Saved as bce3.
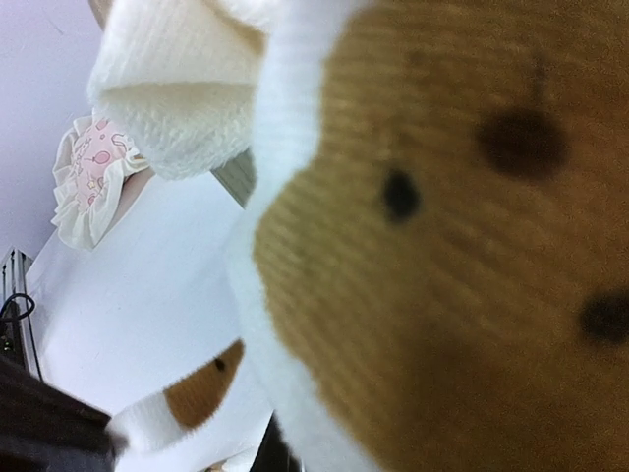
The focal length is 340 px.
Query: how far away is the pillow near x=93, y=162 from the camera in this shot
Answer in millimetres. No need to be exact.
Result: Around 294mm.
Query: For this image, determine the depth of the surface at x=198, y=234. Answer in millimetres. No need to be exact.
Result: Around 242mm.
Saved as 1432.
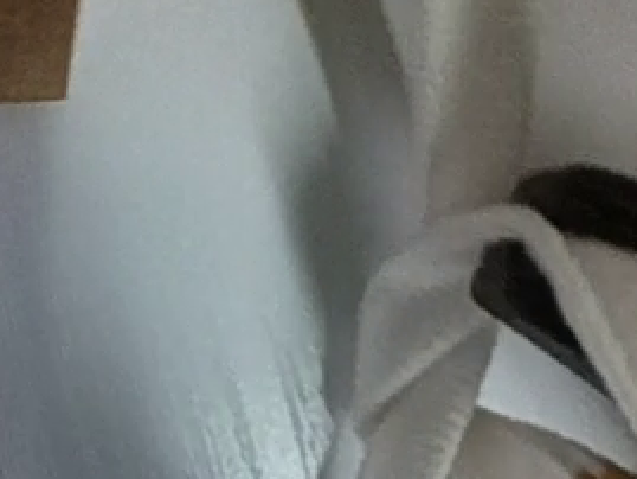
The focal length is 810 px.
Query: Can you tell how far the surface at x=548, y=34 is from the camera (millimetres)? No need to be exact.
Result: Around 106mm.
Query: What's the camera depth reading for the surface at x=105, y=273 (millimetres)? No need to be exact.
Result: Around 90mm.
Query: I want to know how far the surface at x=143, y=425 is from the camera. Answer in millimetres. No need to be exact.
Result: Around 90mm.
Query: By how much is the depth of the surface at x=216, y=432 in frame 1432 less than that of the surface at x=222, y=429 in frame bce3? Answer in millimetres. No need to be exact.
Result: 65mm.
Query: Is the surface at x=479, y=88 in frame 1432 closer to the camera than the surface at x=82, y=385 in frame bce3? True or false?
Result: True.
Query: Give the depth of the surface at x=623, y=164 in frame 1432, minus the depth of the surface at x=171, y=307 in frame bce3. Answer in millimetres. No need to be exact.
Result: -108mm.
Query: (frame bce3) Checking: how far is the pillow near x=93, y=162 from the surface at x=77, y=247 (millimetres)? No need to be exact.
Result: Around 88mm.
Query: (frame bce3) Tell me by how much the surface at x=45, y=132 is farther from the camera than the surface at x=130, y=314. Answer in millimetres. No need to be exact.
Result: Around 115mm.
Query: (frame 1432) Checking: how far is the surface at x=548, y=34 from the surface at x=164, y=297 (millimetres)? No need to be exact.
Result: Around 62mm.
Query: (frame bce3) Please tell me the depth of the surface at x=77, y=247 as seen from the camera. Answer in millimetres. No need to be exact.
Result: Around 288mm.
